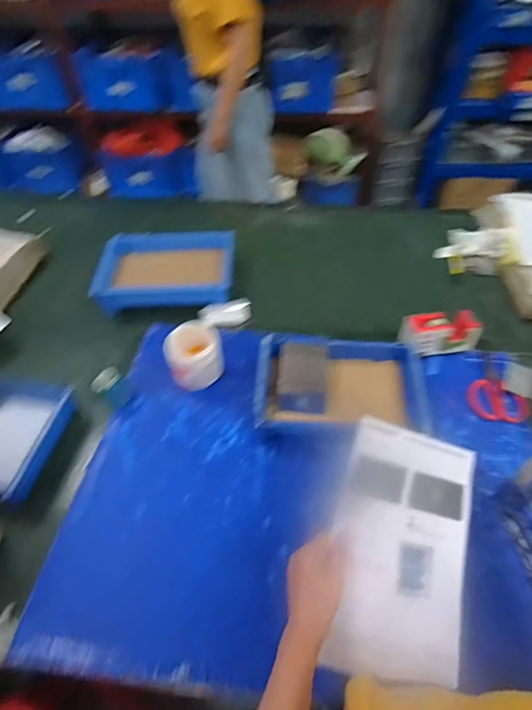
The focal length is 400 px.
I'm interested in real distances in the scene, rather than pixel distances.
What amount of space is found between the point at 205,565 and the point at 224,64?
1505 millimetres

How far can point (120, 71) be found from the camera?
197.0 centimetres

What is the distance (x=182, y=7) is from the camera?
4.226ft

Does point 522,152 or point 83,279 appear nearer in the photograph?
point 83,279

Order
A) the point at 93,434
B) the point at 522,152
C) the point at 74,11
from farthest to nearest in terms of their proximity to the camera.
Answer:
the point at 522,152
the point at 74,11
the point at 93,434

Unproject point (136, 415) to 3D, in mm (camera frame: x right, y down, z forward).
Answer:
(-259, 120, 807)

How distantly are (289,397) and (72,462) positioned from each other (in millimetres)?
434

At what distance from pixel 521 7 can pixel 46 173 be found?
7.741 ft

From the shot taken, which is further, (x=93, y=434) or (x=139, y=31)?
(x=139, y=31)

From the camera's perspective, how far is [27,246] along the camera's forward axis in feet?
3.46

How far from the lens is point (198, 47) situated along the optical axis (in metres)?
1.37

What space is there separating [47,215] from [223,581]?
3.927ft

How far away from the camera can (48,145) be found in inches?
91.66

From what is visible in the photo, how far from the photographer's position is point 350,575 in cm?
49.7

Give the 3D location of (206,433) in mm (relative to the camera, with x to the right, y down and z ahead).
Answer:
(-115, 152, 779)

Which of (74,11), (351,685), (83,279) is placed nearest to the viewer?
(351,685)

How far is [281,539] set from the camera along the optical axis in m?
0.65

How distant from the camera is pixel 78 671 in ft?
1.83

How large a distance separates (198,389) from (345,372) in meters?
0.30

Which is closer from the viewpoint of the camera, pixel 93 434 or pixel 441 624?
pixel 441 624

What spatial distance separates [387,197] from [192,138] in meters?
1.13

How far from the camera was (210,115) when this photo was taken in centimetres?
153.1

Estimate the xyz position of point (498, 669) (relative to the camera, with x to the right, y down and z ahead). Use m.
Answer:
(0.314, 0.423, 0.546)
